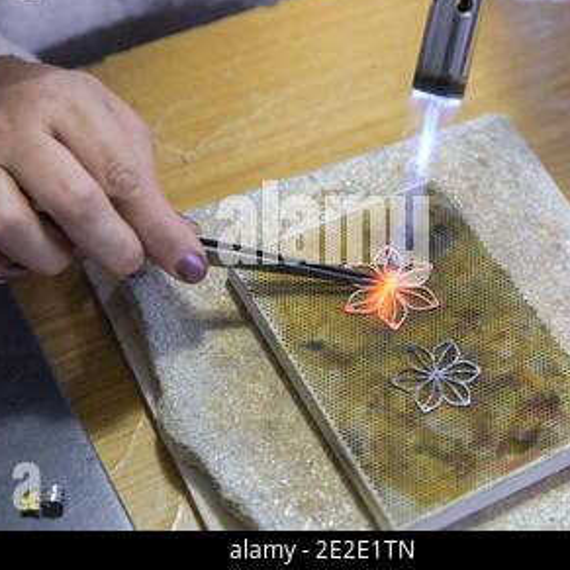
Tip to tip, the small silver jewelry piece at (437, 377) measures about 40 mm.
From the lens, the metal tweezers at (277, 263) is about 752 mm away.
The real-world width of the metal tweezers at (277, 263) is close to 9 mm.
